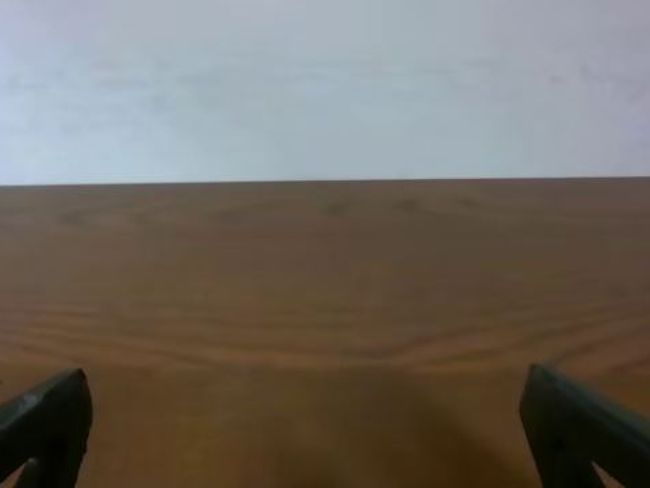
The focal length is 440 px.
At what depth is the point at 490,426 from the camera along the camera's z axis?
281 mm

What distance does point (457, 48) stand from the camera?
520mm

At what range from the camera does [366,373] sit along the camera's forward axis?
12.48 inches

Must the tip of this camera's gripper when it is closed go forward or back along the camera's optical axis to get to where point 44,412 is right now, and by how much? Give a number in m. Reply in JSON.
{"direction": "back", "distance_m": 0.018}

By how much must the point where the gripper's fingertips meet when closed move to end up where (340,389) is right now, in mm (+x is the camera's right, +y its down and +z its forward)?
(16, 66, 210)

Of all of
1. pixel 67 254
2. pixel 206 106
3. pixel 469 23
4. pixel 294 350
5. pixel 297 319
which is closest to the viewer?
pixel 294 350

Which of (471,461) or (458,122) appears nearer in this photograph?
(471,461)

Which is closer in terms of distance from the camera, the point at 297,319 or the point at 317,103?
the point at 297,319

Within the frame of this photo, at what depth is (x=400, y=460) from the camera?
261 millimetres

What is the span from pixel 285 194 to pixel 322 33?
198 mm

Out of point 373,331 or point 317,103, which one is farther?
point 317,103

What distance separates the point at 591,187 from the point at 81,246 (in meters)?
0.622

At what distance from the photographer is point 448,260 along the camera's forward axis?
439mm

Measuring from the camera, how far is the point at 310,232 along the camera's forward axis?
1.603 ft

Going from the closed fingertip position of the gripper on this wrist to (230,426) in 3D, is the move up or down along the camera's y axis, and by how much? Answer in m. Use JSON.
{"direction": "down", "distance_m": 0.082}

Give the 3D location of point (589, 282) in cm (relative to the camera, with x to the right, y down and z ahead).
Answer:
(23.9, 3.5, 40.9)

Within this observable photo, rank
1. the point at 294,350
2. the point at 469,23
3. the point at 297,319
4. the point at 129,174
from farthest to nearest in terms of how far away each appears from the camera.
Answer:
the point at 129,174
the point at 469,23
the point at 297,319
the point at 294,350

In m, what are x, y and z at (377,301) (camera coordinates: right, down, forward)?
(0.045, 0.050, 0.386)

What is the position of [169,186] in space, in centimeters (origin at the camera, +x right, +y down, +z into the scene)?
(-21.6, -8.0, 60.0)

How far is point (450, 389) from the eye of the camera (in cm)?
30.5

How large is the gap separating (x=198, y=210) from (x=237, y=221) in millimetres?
60

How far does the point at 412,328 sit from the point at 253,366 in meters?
0.129

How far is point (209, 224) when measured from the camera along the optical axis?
507 millimetres

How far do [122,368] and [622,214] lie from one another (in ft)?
1.782

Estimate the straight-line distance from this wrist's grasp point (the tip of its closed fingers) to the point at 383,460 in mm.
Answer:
194

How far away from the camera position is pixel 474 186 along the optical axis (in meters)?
0.586

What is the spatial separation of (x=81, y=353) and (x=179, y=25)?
387mm
